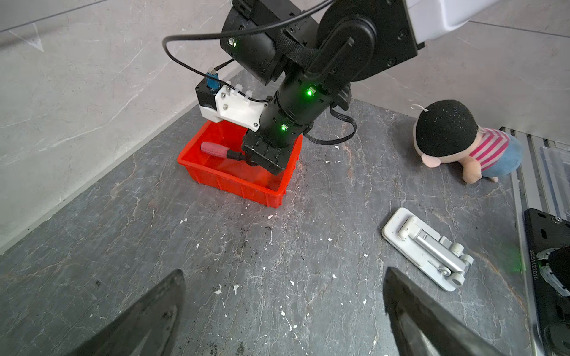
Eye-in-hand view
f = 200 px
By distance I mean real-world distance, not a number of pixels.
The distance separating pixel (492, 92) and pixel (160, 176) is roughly 73.8 cm.
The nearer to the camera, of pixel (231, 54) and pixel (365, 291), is pixel (231, 54).
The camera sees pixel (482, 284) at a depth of 28.0 cm.
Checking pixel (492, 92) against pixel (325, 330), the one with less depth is pixel (325, 330).
